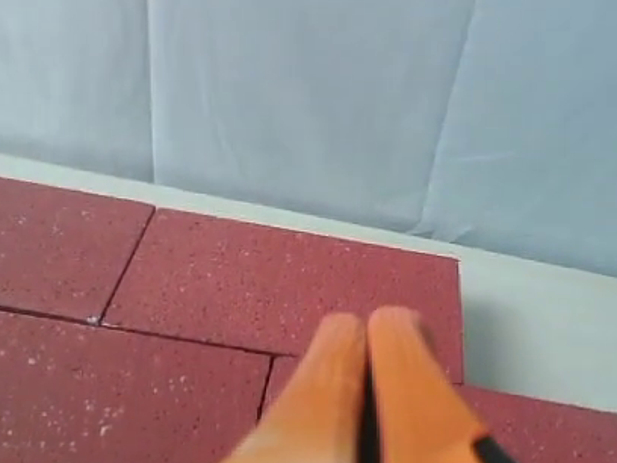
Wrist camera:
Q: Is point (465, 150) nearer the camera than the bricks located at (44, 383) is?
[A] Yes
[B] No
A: [B]
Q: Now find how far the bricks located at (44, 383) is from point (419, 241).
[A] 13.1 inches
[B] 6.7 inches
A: [A]
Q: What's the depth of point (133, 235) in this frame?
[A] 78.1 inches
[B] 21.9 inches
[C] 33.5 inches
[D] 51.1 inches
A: [B]
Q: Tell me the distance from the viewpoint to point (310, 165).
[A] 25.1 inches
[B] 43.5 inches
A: [A]
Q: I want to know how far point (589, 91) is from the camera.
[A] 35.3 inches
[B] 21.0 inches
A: [B]
